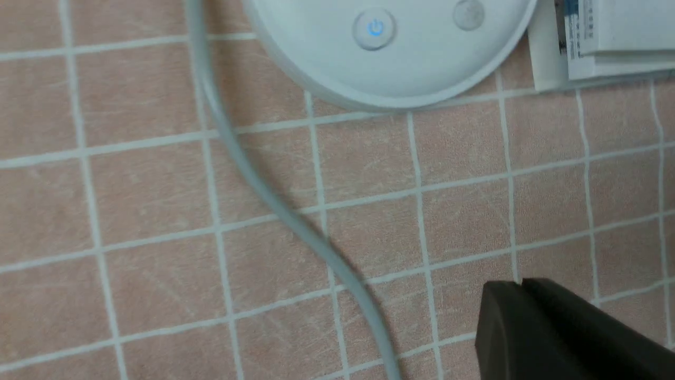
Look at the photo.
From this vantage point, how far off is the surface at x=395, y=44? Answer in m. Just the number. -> 0.213
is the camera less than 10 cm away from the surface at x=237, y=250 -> No
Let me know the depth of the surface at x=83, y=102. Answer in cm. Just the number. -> 20.9
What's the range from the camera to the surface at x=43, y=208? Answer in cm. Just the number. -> 20.5
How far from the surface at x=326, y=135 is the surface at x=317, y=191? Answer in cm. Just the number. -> 2.8
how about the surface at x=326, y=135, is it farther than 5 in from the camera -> Yes
